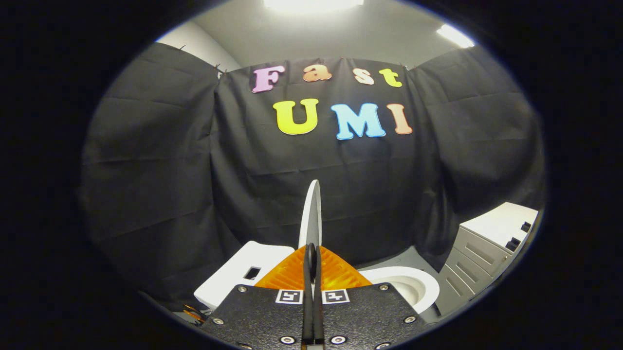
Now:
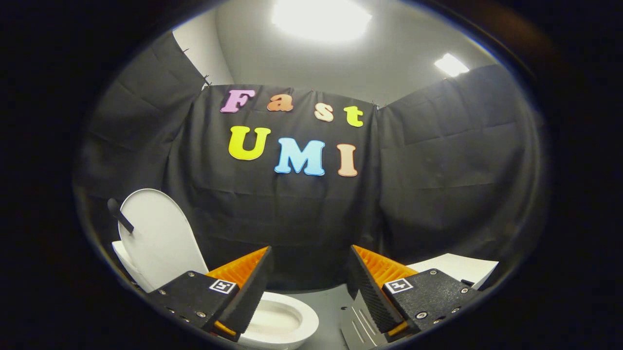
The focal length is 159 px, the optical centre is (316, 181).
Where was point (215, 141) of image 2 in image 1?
[260, 122]
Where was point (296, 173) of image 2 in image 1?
[359, 137]
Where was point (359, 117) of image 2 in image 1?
[396, 78]
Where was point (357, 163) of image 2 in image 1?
[409, 120]
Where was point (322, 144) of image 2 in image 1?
[374, 105]
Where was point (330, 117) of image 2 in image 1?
[370, 81]
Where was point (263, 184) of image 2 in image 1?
[328, 155]
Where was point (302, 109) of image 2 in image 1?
[341, 76]
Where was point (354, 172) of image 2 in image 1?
[409, 129]
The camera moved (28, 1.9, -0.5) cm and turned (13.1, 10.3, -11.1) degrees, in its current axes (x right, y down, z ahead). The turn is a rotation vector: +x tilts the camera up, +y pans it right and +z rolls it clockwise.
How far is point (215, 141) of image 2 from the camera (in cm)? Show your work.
Same point in image 1: (260, 122)
Lens distortion: too large to triangulate
Depth by eye: about 102.4 cm
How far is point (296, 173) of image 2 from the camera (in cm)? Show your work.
Same point in image 1: (359, 137)
Lens distortion: too large to triangulate
Depth by eye: about 112.6 cm
